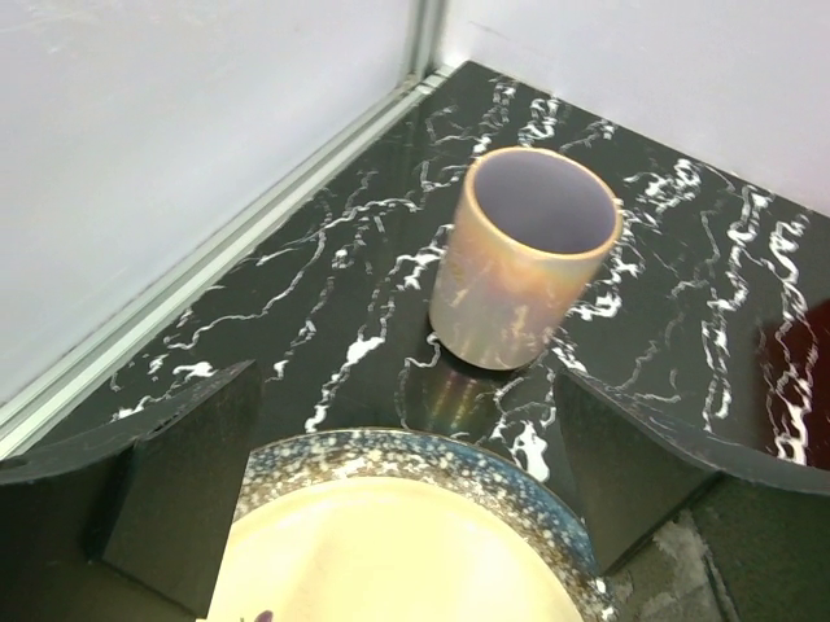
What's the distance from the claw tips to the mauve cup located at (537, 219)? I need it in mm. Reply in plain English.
Estimated at 202 millimetres.
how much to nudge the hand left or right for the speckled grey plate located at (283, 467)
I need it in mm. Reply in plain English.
Probably 67 millimetres left.
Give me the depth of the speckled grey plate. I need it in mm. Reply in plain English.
Estimated at 260 millimetres.
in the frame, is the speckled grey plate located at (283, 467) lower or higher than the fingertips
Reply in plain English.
The speckled grey plate located at (283, 467) is lower in the frame.
